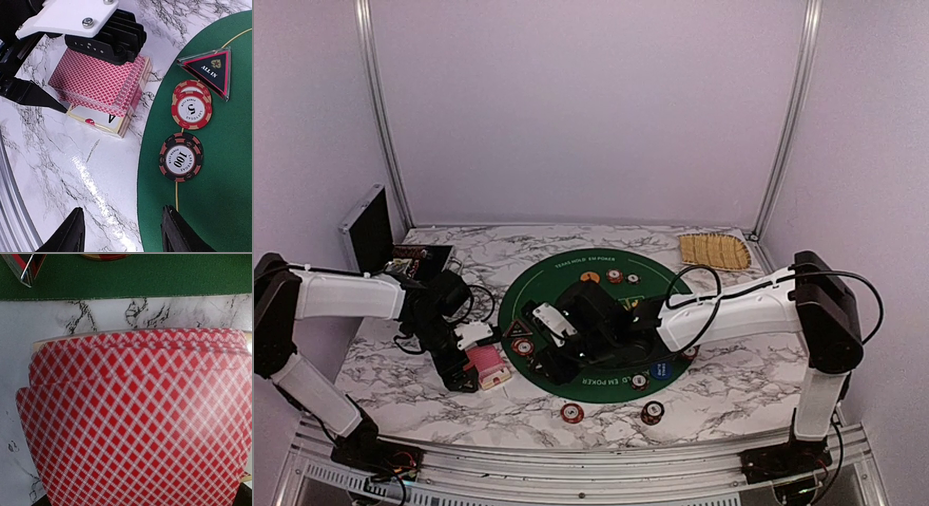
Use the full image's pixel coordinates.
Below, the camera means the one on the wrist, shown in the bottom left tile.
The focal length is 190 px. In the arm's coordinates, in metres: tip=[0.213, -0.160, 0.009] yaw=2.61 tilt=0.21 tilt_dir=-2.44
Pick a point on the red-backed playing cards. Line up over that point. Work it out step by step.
Red-backed playing cards: pixel (145, 427)
Going straight down, the gripper lands at: (149, 492)
Gap right in the picture ≈ -0.003 m
Gap up in the picture ≈ 0.054 m
Picture right, in the arm's axes = (cos(yaw), sin(yaw)) = (cos(2.61), sin(2.61)) = (-0.862, 0.507)
Picture up, in the arm's axes = (-sin(yaw), cos(yaw)) = (-0.507, -0.862)
Move = gap right × picture right + gap up × picture up = -0.003 × (-0.862, 0.507) + 0.054 × (-0.507, -0.862) = (-0.025, -0.048) m
Target = tip + move = (0.213, -0.160) + (-0.025, -0.048) = (0.188, -0.208) m
Length of the move = √((-0.025)² + (-0.048)²) = 0.054 m
Lined up already (within 0.02 m)? 0.054 ≥ 0.02, so no
